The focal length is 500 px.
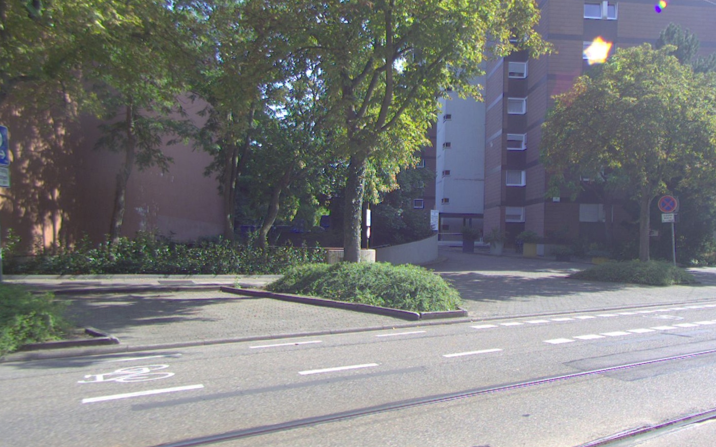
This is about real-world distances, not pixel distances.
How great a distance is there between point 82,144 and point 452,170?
36.9 metres

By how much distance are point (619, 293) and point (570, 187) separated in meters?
23.0

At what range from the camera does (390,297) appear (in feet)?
34.5

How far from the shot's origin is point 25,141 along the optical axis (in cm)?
1733

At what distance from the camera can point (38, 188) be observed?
18.0 m

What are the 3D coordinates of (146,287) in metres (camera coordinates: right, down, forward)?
(-5.11, 1.50, 12.62)

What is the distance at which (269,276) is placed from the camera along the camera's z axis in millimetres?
15388

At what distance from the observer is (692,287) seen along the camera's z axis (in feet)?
49.1

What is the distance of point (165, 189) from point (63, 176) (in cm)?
996

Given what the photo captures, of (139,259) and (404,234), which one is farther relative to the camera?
(404,234)

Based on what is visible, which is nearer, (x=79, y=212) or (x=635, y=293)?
(x=635, y=293)

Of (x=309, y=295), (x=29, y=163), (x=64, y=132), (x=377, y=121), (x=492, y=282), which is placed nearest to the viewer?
(x=309, y=295)

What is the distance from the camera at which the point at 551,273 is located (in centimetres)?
1867

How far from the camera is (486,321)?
9014mm

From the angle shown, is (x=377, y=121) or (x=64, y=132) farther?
(x=64, y=132)

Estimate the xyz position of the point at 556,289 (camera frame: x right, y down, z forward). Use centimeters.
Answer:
(558, 177, 1370)

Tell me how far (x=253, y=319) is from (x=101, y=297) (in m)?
4.05

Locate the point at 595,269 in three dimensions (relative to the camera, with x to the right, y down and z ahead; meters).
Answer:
(8.88, 1.64, 18.21)

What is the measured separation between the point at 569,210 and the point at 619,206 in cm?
368

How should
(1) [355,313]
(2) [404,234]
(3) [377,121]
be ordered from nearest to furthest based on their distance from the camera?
(1) [355,313]
(3) [377,121]
(2) [404,234]

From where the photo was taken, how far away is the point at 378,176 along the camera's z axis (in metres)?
19.8

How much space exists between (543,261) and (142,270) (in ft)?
62.9

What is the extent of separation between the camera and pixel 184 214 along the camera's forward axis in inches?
1287
